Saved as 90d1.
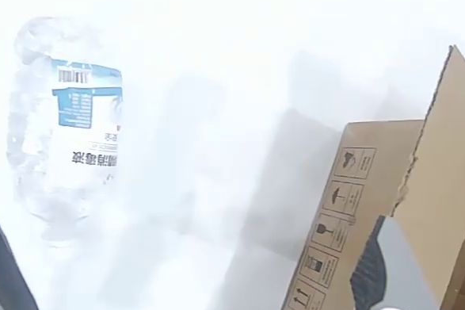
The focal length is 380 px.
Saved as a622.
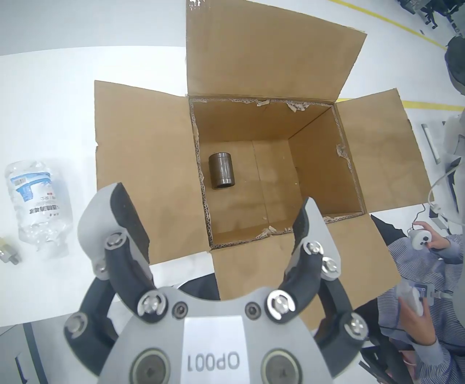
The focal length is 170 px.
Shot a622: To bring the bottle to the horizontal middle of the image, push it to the right.
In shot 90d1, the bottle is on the left.
